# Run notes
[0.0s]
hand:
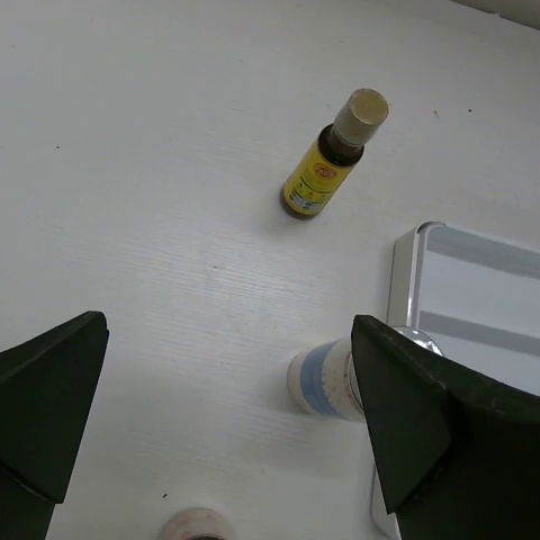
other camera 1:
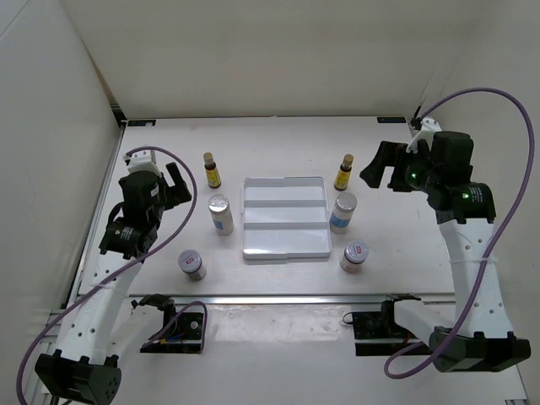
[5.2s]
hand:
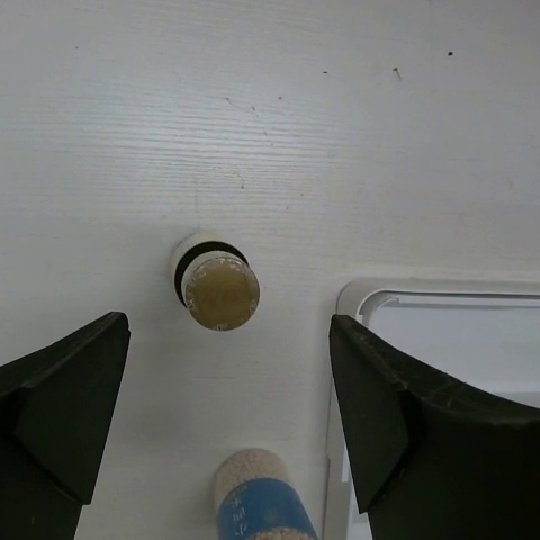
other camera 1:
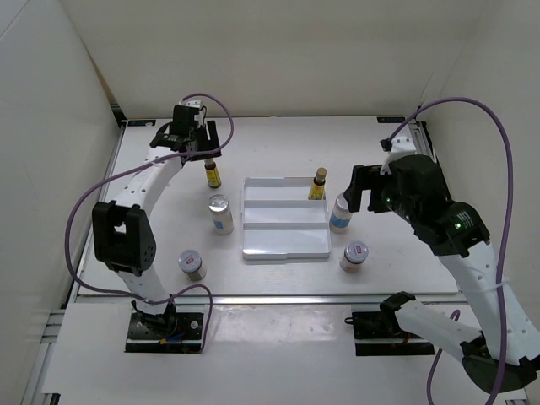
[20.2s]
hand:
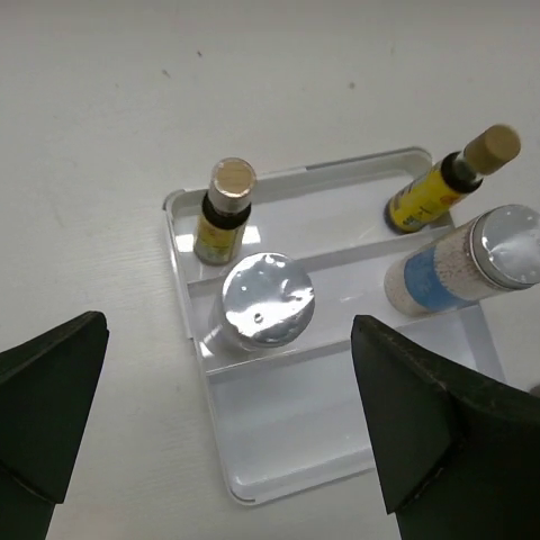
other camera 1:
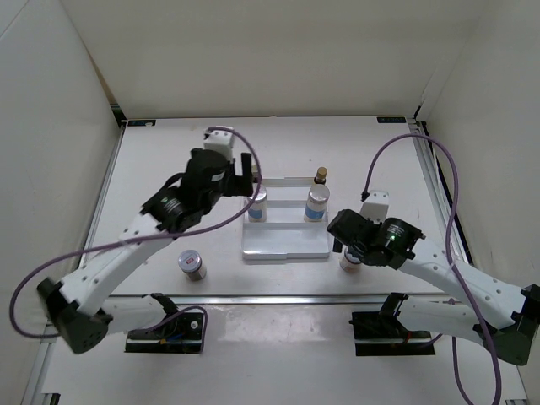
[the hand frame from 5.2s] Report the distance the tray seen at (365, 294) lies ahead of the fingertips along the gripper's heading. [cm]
~9.2 cm
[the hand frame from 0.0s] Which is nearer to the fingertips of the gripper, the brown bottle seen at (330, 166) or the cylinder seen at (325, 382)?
the cylinder
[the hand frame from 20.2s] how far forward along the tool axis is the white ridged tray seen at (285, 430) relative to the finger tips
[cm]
~6.2 cm
